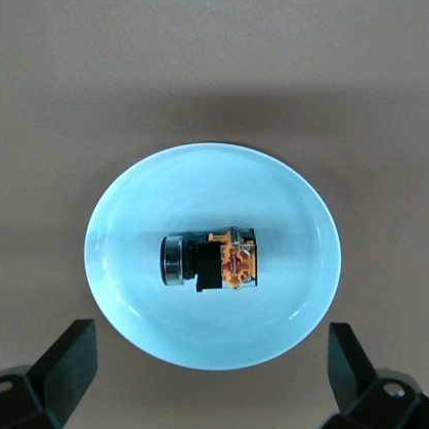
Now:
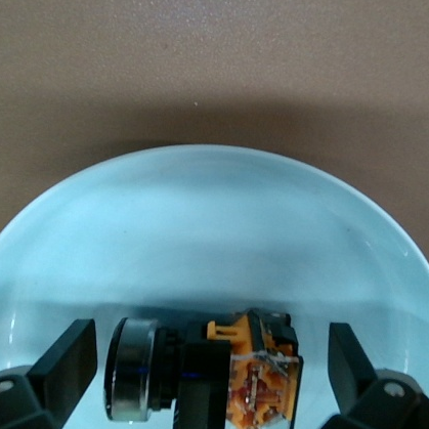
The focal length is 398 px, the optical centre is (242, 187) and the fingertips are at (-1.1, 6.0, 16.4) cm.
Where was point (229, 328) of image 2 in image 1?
[220, 235]
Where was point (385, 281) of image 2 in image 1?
[301, 204]
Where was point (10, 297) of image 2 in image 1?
[106, 233]
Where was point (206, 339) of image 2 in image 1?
[208, 241]
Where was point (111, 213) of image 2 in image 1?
[153, 181]
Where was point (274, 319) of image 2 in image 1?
[244, 231]
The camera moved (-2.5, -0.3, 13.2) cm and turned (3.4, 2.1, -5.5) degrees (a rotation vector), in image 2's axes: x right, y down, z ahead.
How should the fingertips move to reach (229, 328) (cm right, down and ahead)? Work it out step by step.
In image 1: (220, 235)
Lens distortion: small
Without the rotation = (220, 235) rotated by (-3.4, -2.1, 5.5) degrees = (199, 256)
Shift in y = 256 - 328 = -72 px
Pixels from centre = 256 - 187 = 69 px
Depth = (focal length * move down - pixels from centre * move ahead) / shift = (398 * (-0.3) - 69 * 13.2) / (-72) = (-119.4 - 910.8) / (-72) = -1030.2 / (-72) = 14.3 cm
Right of the camera = (x - centre x) * depth / focal length = (229 - 242) * 14.3 / 398 = -0.5 cm
Down from the camera = (y - centre y) * depth / focal length = (328 - 187) * 14.3 / 398 = 5.1 cm
Offset = (right, down, depth) - fingertips = (-0.5, 5.1, 14.3) - (-1.1, 6.0, 16.4) = (0.6, -0.9, -2.1) cm
If I closed now, would that point be between the fingertips? maybe
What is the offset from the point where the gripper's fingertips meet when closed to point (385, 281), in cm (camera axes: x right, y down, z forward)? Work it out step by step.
In image 1: (301, 204)
Lens distortion: small
Without the rotation = (301, 204) rotated by (-3.4, -2.1, 5.5) degrees = (283, 232)
Shift in x = 283 - 385 = -102 px
Pixels from centre = 283 - 242 = 41 px
Depth = (focal length * move right - pixels from centre * move ahead) / shift = (398 * (-2.5) - 41 * 13.2) / (-102) = (-995 - 541.2) / (-102) = -1536.2 / (-102) = 15.1 cm
Right of the camera = (x - centre x) * depth / focal length = (385 - 242) * 15.1 / 398 = 5.4 cm
Down from the camera = (y - centre y) * depth / focal length = (281 - 187) * 15.1 / 398 = 3.6 cm
Offset = (right, down, depth) - fingertips = (5.4, 3.6, 15.1) - (-1.1, 6.0, 16.4) = (6.5, -2.4, -1.3) cm
If I closed now, would that point be between the fingertips? no
